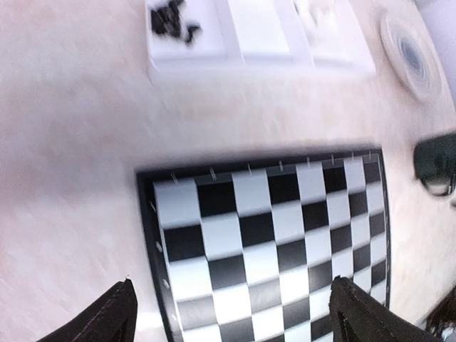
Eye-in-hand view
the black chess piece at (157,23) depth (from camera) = 0.22 m
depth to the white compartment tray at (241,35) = 0.25 m
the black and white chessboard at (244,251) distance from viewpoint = 0.22 m
